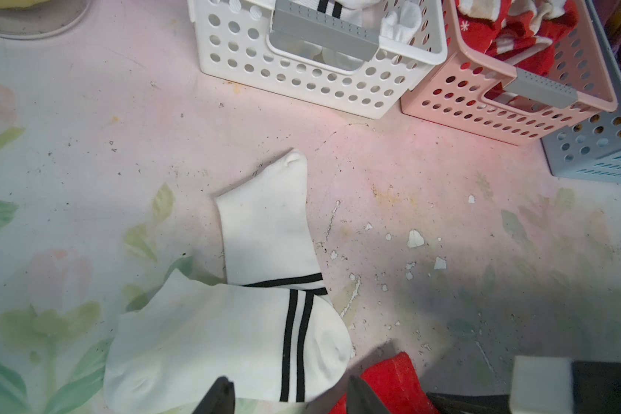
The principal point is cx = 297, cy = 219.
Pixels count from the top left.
Question: What translation, in cm, carries the fingertip point onto the white sock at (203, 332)? Express it along the camera axes: x right, y down, z forward.
Answer: (-6.4, 1.4, 8.7)

